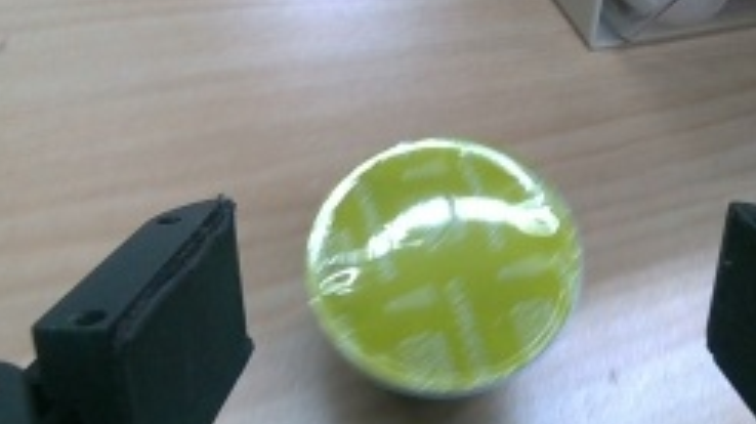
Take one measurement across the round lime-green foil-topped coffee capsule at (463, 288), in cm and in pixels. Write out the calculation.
True size: about 5.1 cm
Edge pixels: (350, 175), (532, 357)
Size in the image = sqrt((532 - 350)^2 + (357 - 175)^2) = 257 px
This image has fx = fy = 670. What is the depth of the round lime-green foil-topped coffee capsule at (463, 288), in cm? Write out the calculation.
Distance from the camera = focal length * true size / size in the image = 670 * 5.1 / 257 = 13.3 cm
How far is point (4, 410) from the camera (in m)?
0.06
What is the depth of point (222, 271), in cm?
9.2
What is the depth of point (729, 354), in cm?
10.1
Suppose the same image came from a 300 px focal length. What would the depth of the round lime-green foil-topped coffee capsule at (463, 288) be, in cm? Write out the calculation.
Distance from the camera = focal length * true size / size in the image = 300 * 5.1 / 257 = 6.0 cm
